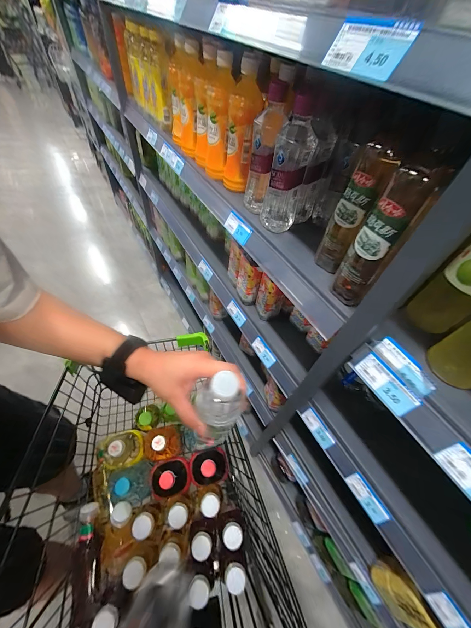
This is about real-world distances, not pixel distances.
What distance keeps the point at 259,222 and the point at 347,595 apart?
1.157 m

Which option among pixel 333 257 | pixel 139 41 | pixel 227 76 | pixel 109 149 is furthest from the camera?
pixel 109 149

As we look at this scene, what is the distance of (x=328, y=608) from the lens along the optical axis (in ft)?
2.999

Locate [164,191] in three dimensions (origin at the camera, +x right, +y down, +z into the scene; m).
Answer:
(-0.300, -0.519, 1.041)

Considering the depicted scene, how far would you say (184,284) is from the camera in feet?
3.753

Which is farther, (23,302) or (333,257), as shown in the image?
(333,257)

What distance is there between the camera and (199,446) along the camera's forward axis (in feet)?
2.007

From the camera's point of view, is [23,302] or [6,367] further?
[6,367]

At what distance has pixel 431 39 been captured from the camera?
0.593 ft

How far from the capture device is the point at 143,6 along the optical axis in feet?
1.851

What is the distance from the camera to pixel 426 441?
0.295 m

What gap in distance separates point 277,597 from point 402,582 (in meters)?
0.252

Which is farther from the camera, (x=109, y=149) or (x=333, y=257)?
(x=109, y=149)

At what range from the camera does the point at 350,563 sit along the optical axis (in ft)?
2.015

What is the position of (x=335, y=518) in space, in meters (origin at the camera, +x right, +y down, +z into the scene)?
(0.264, 0.541, 0.648)

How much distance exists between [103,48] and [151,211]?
683 mm

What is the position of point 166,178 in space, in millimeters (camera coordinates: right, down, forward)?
(-298, -581, 1051)

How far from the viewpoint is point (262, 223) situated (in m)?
0.494

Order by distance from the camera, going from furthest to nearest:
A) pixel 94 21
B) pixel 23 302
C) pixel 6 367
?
pixel 6 367
pixel 94 21
pixel 23 302

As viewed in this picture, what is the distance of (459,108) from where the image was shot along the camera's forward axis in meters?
0.168

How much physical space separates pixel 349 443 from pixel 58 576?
71.1 cm

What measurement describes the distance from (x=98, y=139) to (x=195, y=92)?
2.051 m

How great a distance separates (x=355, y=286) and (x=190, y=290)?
0.846 metres
